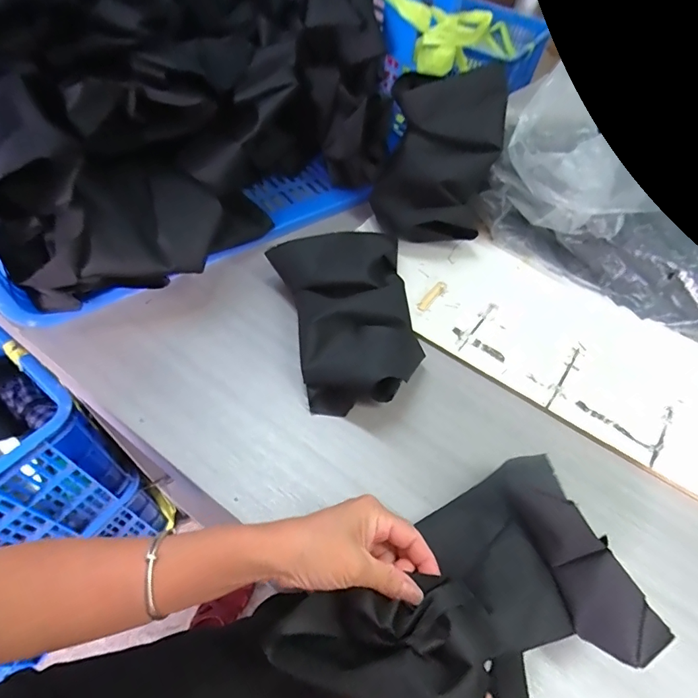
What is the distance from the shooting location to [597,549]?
31.6cm

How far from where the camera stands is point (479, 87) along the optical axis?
53.6 centimetres

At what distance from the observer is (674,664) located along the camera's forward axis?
0.364 m

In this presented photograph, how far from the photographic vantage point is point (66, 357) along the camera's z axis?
48.7 cm

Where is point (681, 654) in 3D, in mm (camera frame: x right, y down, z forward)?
(280, 258, 368)

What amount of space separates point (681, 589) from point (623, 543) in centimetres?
5.6

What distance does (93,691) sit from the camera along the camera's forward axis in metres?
0.395

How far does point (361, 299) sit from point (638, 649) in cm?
37.2

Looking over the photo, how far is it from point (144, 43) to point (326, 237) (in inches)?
10.93

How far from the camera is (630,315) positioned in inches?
22.29

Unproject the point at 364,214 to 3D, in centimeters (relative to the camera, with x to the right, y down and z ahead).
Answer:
(2.3, -19.8, 64.0)

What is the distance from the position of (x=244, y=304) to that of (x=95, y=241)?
0.166 metres

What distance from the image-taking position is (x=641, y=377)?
51.4 centimetres

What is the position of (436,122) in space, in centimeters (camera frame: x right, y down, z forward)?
(11.1, -28.7, 55.3)

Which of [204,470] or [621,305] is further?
[621,305]

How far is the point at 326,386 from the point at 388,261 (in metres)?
0.180

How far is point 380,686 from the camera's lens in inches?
11.01

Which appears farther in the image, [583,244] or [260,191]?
[260,191]

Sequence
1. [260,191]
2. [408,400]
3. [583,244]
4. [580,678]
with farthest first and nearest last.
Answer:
[260,191], [583,244], [408,400], [580,678]

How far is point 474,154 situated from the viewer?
551 millimetres

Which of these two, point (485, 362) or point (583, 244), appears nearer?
point (485, 362)

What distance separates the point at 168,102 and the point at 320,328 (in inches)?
11.83

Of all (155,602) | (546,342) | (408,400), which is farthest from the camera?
(546,342)
